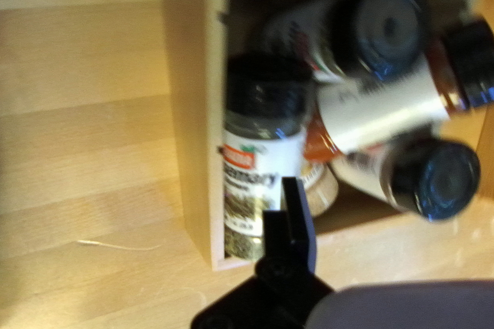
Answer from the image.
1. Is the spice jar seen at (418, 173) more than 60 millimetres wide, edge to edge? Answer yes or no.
no
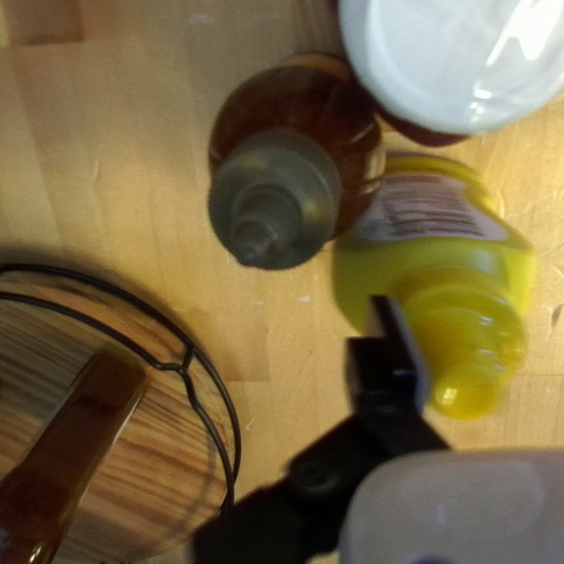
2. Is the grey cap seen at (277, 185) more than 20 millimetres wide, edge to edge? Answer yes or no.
yes
